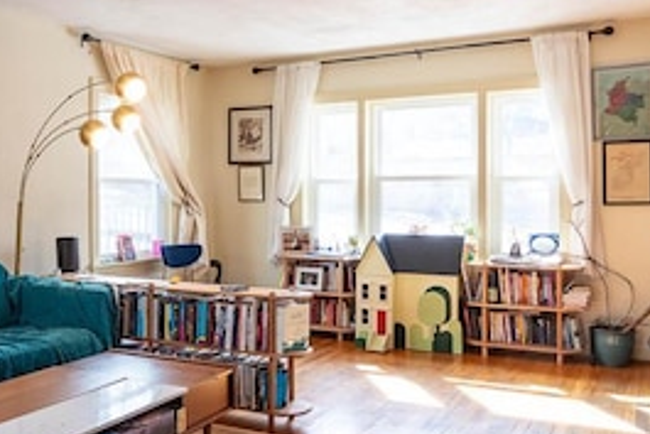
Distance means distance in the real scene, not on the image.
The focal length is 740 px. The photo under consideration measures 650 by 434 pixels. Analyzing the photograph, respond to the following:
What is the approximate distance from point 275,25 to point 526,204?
246 centimetres

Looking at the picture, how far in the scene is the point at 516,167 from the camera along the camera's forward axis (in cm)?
622

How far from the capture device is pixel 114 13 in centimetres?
478

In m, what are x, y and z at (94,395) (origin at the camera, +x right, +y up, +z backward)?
(-0.93, -0.72, -2.88)

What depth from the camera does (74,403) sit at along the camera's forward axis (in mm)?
2762

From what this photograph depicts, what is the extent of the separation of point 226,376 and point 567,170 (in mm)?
3496

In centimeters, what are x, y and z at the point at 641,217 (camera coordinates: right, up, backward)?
(220, 2, -588)

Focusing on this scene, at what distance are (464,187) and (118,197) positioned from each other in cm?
284

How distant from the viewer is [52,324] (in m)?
4.10

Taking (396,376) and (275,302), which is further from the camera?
(396,376)

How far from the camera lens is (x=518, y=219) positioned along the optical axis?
20.5ft

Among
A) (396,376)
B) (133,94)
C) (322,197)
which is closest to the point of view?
(133,94)

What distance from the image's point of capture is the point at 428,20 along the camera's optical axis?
17.7 feet

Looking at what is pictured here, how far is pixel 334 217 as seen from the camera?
6.81m

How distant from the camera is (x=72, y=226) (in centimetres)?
525

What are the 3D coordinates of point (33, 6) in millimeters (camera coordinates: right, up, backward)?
(-1926, 1395, -4526)

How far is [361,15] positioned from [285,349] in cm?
244

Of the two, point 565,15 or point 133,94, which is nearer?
point 133,94

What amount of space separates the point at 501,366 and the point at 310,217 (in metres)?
2.08

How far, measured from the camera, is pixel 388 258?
6.21 metres

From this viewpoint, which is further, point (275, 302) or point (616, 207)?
point (616, 207)

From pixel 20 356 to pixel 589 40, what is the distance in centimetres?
457

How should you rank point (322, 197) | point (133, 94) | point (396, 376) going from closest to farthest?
1. point (133, 94)
2. point (396, 376)
3. point (322, 197)
